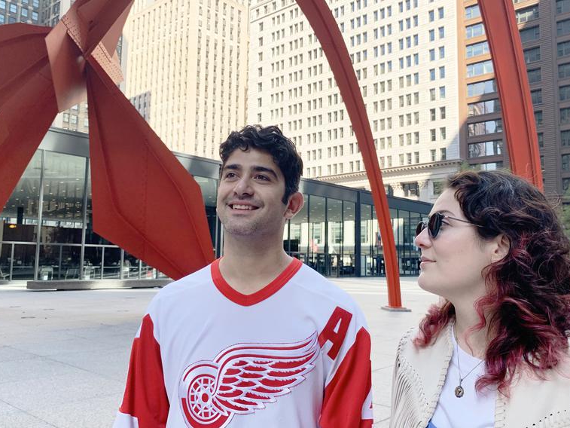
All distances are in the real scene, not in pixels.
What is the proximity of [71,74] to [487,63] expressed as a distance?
63.9m

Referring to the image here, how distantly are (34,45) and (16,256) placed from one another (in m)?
18.1

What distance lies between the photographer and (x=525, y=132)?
5.95 metres

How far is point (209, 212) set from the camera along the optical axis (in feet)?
98.0

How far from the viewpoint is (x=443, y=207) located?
1.84m

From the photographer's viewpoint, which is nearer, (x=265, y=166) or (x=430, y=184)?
(x=265, y=166)

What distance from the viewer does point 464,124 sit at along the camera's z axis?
2499 inches

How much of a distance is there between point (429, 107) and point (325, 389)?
71598 mm

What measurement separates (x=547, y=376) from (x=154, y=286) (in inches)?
904

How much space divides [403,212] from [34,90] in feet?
112

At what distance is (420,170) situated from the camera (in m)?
65.4

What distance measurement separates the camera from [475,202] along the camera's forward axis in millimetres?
1744

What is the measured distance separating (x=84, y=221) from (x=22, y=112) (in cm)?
1573

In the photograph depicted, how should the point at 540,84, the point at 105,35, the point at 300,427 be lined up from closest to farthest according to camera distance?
the point at 300,427
the point at 105,35
the point at 540,84

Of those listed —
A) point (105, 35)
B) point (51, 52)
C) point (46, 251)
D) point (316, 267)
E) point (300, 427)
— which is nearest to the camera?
point (300, 427)

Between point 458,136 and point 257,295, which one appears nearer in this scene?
point 257,295

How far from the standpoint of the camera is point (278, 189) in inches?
80.3

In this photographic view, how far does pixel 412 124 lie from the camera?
70.4 meters

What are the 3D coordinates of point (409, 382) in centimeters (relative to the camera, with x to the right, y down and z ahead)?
(47, 64, 182)

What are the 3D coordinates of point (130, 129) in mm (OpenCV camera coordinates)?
(-2525, -1375, 7986)

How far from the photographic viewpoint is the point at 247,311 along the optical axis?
72.2 inches

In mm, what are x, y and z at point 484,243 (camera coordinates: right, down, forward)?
(726, 108, 1740)
